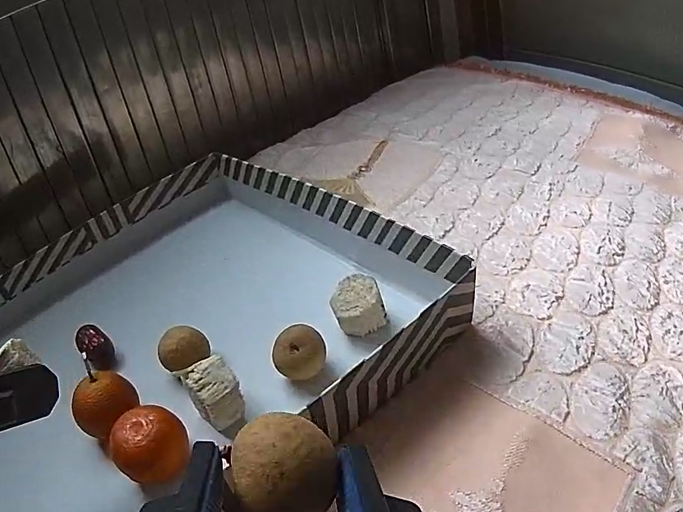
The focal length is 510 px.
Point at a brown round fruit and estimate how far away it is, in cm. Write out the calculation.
Location: (284, 469)
Edge pixels: (228, 468), (337, 468)
Span in the image = 337 - 228 = 109 px
True span: about 2.5 cm
Distance from the camera = focal length * true span / span in the image = 510 * 2.5 / 109 = 11.7 cm
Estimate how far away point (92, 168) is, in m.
0.39
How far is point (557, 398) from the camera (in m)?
0.19
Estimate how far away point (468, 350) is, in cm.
22.4
